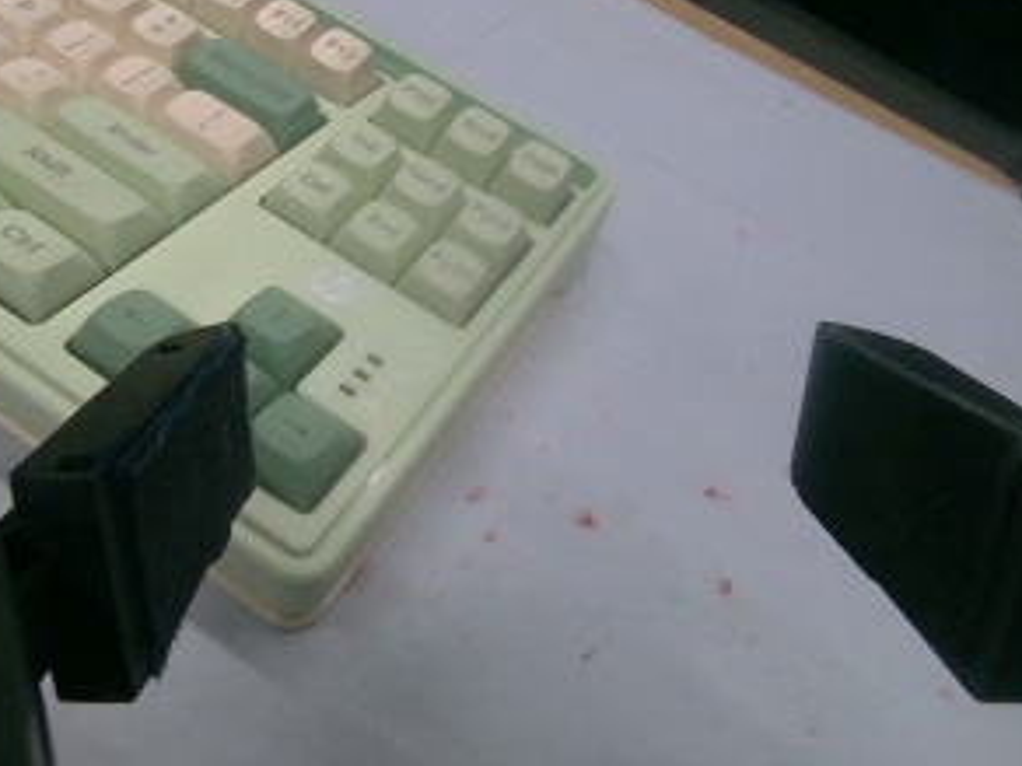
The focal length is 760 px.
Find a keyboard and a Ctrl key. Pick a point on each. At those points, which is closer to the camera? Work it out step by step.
Keyboard: pixel (82, 152), depth ≈ 17.2 cm
Ctrl key: pixel (15, 257), depth ≈ 14.5 cm
Comparison: 14.5 < 17.2
Closer: Ctrl key
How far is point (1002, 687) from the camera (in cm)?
7.0
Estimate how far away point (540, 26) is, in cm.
35.2
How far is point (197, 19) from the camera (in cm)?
21.6
